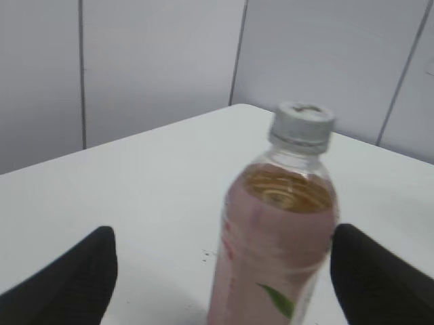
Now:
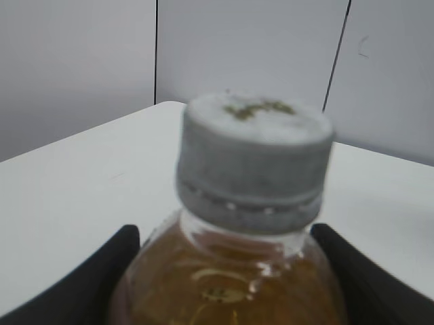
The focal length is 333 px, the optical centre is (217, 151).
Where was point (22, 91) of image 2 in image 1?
[133, 87]
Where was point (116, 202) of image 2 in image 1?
[199, 177]
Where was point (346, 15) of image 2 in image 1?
[416, 38]
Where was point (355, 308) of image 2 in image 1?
on the gripper
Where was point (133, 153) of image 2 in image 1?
[212, 143]
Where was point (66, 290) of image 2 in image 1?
on the gripper
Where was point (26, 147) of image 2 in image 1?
[129, 132]
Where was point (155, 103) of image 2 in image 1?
[230, 104]
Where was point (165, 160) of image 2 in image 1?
[237, 152]
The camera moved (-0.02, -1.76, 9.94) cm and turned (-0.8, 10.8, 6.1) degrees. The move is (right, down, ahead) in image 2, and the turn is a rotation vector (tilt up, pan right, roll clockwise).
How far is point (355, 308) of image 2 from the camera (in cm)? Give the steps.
Match in image 1: it moves with the camera, so can't triangulate
Estimated depth ≈ 8.3 cm
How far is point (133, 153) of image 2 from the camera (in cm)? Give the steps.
Match in image 1: (212, 143)
Lens distortion: small
Without the rotation = (212, 143) rotated by (0.8, -10.8, -6.1) degrees = (147, 142)
Shift in x = 147 − 133 = 14 px
Pixels from centre = 147 − 217 = -70 px
Depth = (focal length × move right − pixels from centre × move ahead) ÷ shift = (333 × (-0.02) − (-70) × 9.94) ÷ 14 = (-6.66 − (-695.8)) ÷ 14 = 689.14 ÷ 14 = 49.2 cm
